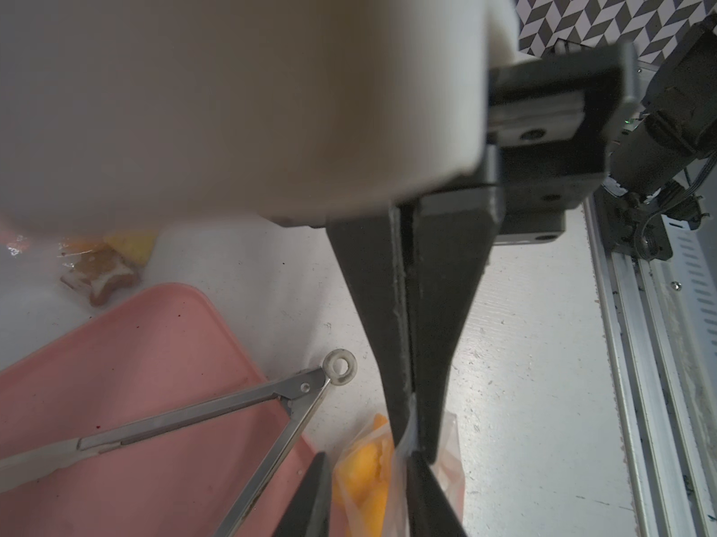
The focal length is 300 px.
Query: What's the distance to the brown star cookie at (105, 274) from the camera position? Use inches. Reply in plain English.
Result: Relative to the camera, the brown star cookie at (105, 274) sits at a depth of 8.6 inches.
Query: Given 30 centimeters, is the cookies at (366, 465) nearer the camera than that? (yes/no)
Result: Yes.
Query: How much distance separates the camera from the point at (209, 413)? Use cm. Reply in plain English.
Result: The distance from the camera to the point at (209, 413) is 19.2 centimeters.
